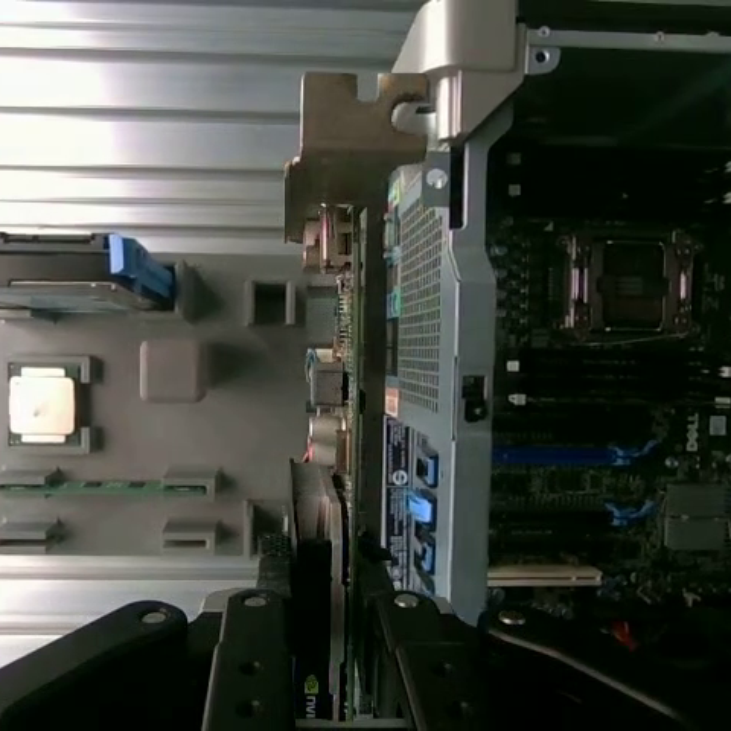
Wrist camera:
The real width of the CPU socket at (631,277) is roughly 8.6 cm.
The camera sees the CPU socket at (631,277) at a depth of 40.2 cm.
